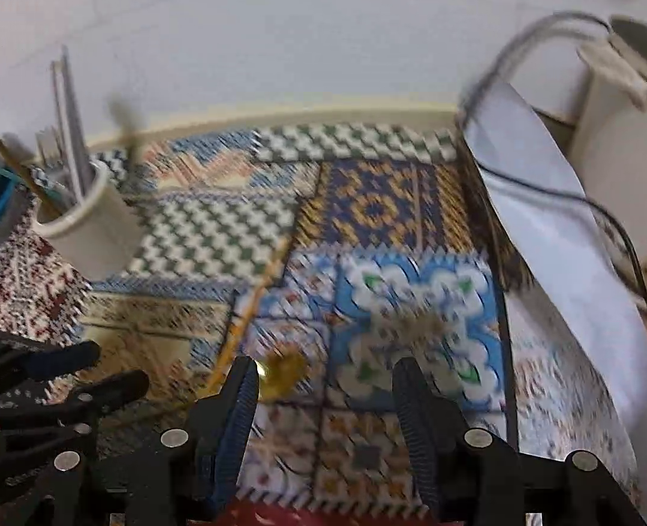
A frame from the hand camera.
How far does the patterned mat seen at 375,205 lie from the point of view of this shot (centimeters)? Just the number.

35.4

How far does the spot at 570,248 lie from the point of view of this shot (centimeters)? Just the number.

28.2

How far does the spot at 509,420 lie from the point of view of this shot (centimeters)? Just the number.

22.3

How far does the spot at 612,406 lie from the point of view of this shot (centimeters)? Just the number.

15.9

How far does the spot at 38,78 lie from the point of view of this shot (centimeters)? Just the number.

34.3

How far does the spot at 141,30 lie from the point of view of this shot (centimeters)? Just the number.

31.5

